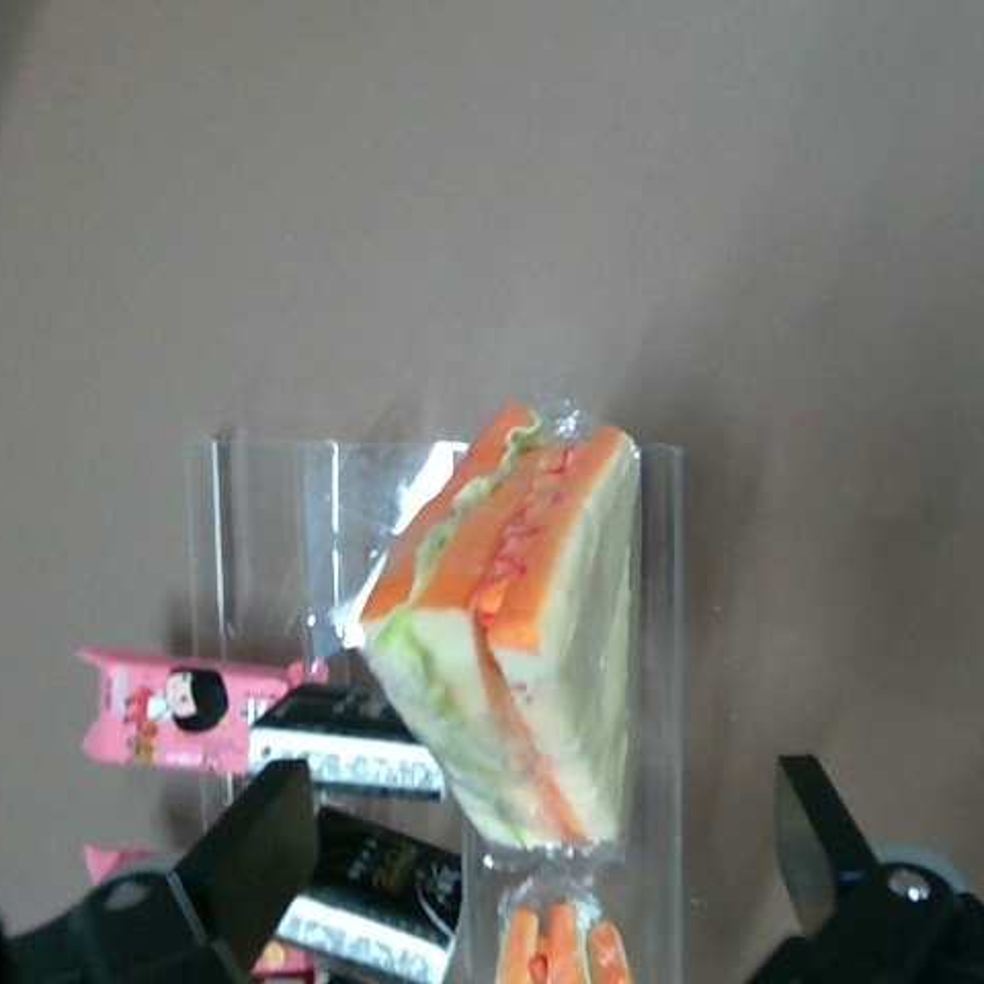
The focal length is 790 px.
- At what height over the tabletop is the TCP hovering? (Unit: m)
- The tips are 0.270 m up.
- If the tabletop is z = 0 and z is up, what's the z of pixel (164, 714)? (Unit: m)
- It's 0.065 m up.
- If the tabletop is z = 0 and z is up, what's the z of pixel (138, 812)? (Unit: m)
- Its height is 0.000 m.
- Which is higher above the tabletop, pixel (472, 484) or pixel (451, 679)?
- Pixel (451, 679) is higher.
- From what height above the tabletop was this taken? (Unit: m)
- The camera is at 0.420 m.
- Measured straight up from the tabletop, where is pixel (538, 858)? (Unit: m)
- Its height is 0.145 m.
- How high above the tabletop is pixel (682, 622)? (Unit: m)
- It's 0.000 m up.
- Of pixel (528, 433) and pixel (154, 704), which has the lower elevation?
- It's pixel (154, 704).
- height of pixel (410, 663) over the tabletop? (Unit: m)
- It's 0.244 m up.
